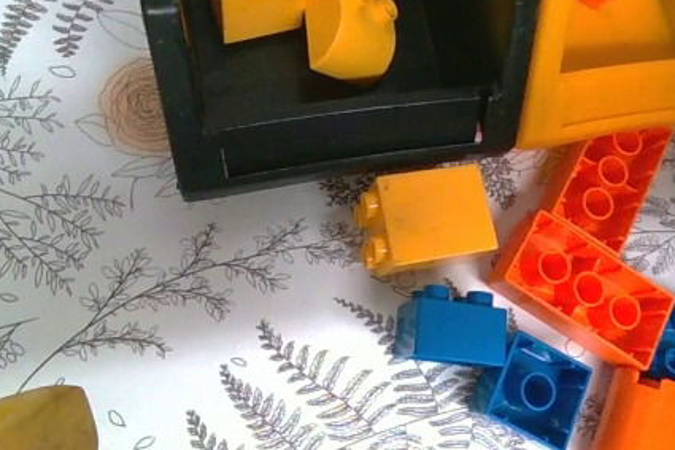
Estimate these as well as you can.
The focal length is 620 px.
Wiping the photo from its left edge toward its right edge, which gets reached sooner, the orange lego at x=642, y=446 or the yellow lego at x=423, y=218?
[A] the orange lego
[B] the yellow lego
Answer: [B]
Do you agree or disagree: the gripper isn't to the left of the orange lego at x=642, y=446 in the wrist camera image.
[A] disagree
[B] agree
Answer: [A]
Someone faces the lens and wants the blue lego at x=536, y=393. Starting from the yellow lego at x=423, y=218, which way should they reach, their left or right?
[A] right
[B] left
Answer: [B]
After a horizontal flip of this photo, the blue lego at x=536, y=393 would be on which side of the gripper: left or right?
[A] left
[B] right
Answer: [A]
